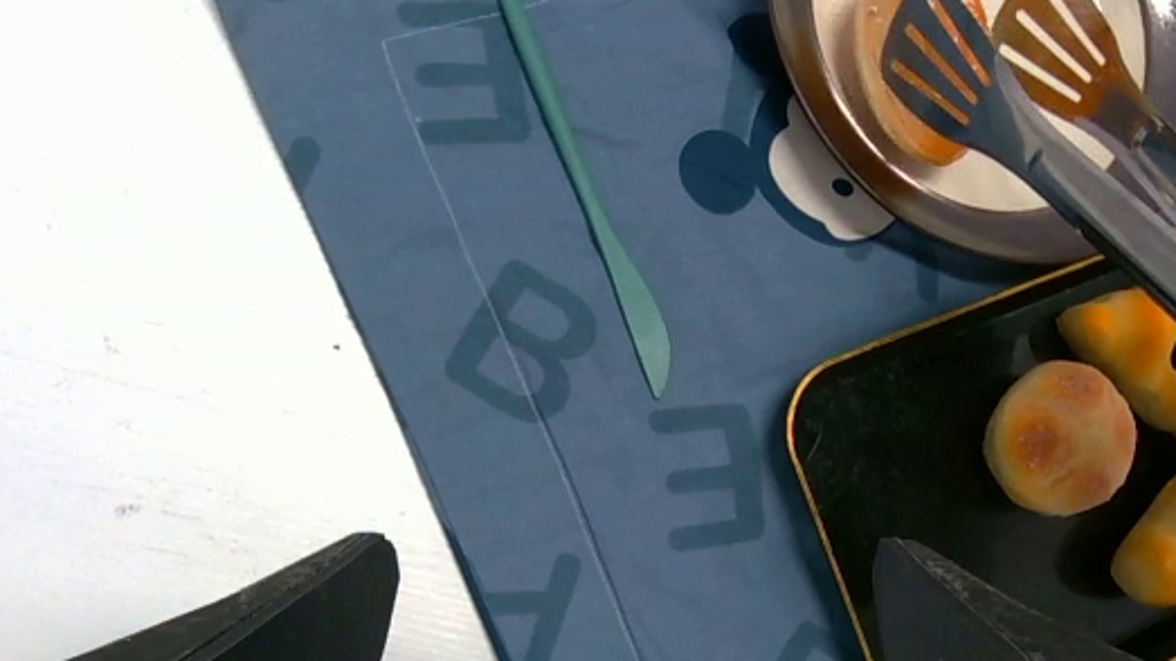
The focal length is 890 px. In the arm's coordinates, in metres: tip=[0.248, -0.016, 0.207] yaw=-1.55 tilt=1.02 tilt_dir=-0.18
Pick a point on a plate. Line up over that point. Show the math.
Plate: at (801, 82)
Where the gripper would land: (495, 553)
Gap right in the image ~ 0.113 m
Gap up in the image ~ 0.188 m
Image right, in the arm's axes = (cos(yaw), sin(yaw)) = (cos(-1.55), sin(-1.55)) = (0.021, -1.000)
Image up, in the arm's axes = (-sin(yaw), cos(yaw)) = (1.000, 0.021)
Move = gap right * image right + gap up * image up = 0.113 * (0.021, -1.000) + 0.188 * (1.000, 0.021) = (0.190, -0.109) m
Goal = tip + move = (0.248, -0.016) + (0.190, -0.109) = (0.438, -0.125) m
Length of the move = sqrt(0.190**2 + (-0.109)**2) = 0.219 m
Lined up before moving (within 0.02 m)? 0.219 >= 0.02, so no
